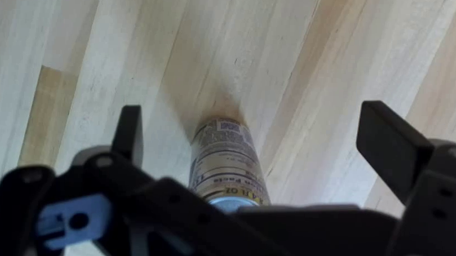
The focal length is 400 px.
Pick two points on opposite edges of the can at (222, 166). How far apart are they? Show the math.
True size ≈ 5.2 cm
Edge pixels: (189, 175), (257, 157)
Apparent size = √((257 − 189)² + (175 − 157)²) = 70 px
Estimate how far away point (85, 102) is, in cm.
35.6
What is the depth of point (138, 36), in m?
0.34
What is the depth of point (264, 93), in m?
0.34
